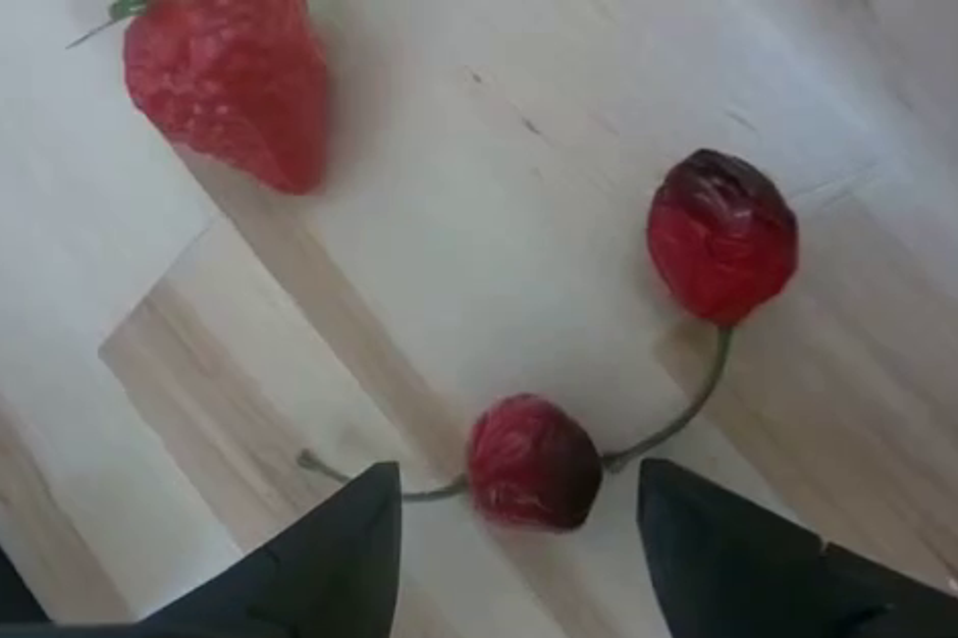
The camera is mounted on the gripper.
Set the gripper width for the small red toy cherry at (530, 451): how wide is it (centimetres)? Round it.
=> About 2 cm, judging by the image.
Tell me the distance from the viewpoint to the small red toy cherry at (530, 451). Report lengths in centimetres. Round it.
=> Somewhere near 10 cm.
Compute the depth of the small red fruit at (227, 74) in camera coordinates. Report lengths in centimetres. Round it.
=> Approximately 10 cm.
